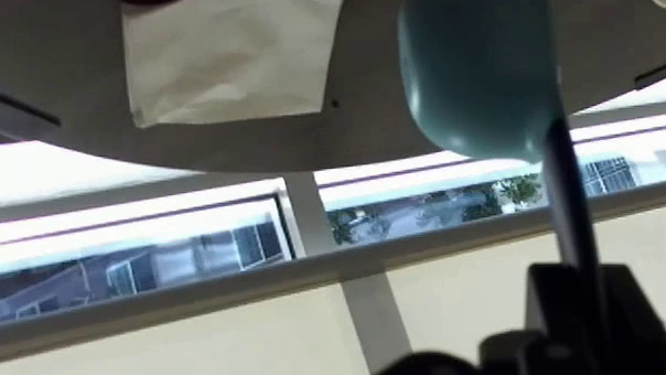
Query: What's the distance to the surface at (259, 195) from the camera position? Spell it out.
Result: One hundred twelve centimetres.
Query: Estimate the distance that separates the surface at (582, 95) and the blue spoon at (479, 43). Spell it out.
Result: Fifty-seven centimetres.
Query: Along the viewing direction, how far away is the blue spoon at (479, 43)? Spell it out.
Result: Seventeen centimetres.
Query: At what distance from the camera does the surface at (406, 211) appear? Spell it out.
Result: One hundred twenty centimetres.
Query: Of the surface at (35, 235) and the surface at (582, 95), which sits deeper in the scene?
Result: The surface at (35, 235).
